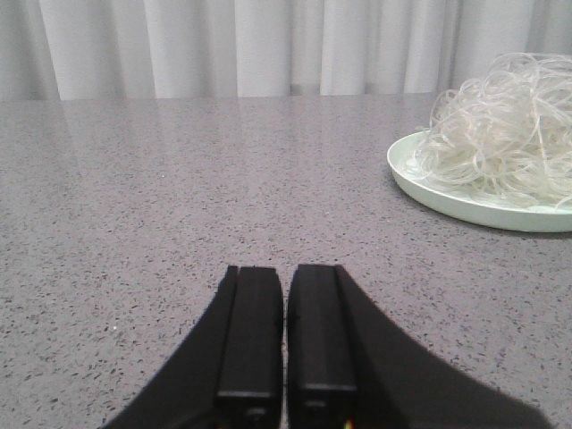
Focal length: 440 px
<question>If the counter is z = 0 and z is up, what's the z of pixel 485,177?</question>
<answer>approx. 2.3 cm</answer>
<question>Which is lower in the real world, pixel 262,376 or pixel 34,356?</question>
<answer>pixel 34,356</answer>
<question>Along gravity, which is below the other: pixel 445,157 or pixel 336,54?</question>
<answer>pixel 445,157</answer>
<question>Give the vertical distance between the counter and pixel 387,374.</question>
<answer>approx. 9.8 cm</answer>
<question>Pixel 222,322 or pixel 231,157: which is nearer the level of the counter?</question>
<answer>pixel 231,157</answer>
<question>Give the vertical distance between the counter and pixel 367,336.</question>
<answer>approx. 9.5 cm</answer>
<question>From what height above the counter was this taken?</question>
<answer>approx. 15.3 cm</answer>
